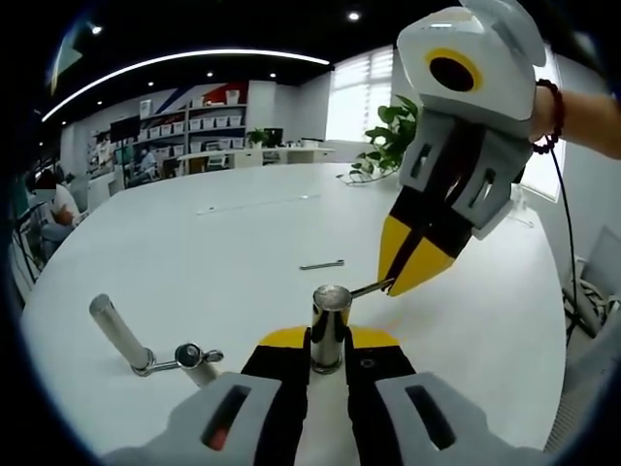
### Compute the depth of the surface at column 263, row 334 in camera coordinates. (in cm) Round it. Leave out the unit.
14

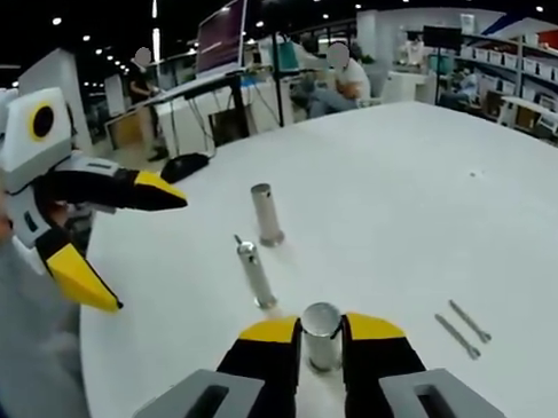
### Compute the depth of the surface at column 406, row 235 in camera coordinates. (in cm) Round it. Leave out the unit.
23

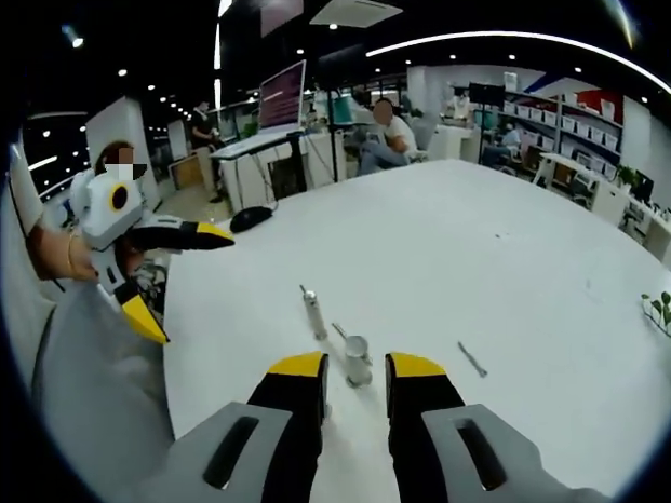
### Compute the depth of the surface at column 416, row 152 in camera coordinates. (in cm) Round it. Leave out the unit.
205

